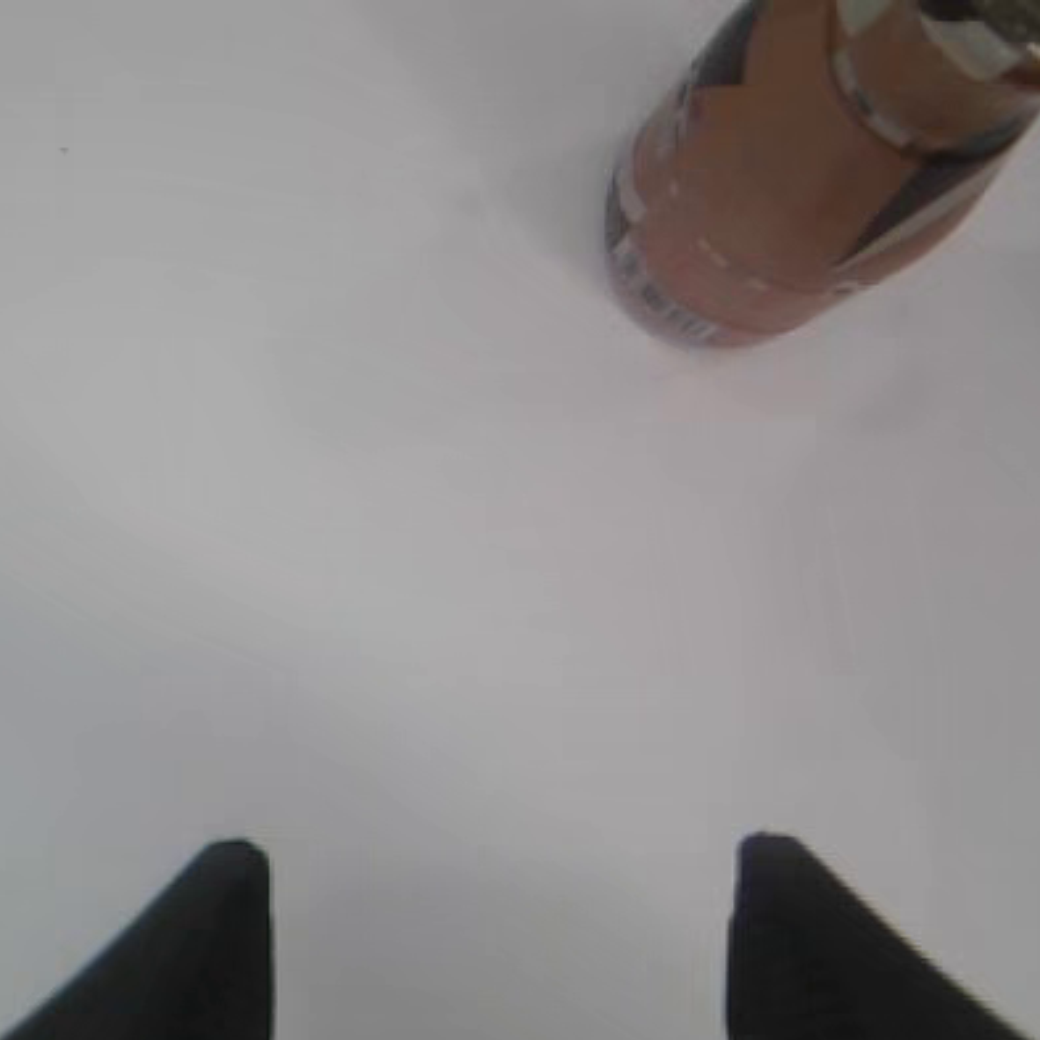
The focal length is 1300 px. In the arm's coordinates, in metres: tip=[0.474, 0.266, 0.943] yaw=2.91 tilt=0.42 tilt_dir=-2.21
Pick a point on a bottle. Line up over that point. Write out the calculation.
Bottle: pixel (832, 133)
Where the gripper would land: (355, 746)
Gap right in the picture: about 0.066 m
Gap up in the picture: about 0.106 m
Picture right, in the arm's axes = (cos(yaw), sin(yaw)) = (cos(2.91), sin(2.91)) = (-0.973, 0.230)
Picture up, in the arm's axes = (-sin(yaw), cos(yaw)) = (-0.230, -0.973)
Move = gap right * picture right + gap up * picture up = 0.066 * (-0.973, 0.230) + 0.106 * (-0.230, -0.973) = (-0.089, -0.088) m
Target = tip + move = (0.474, 0.266) + (-0.089, -0.088) = (0.385, 0.178) m
Distance to move = sqrt((-0.089)^2 + (-0.088)^2) = 0.125 m
Lined up to begin with (within 0.02 m)? 0.125 >= 0.02, so no
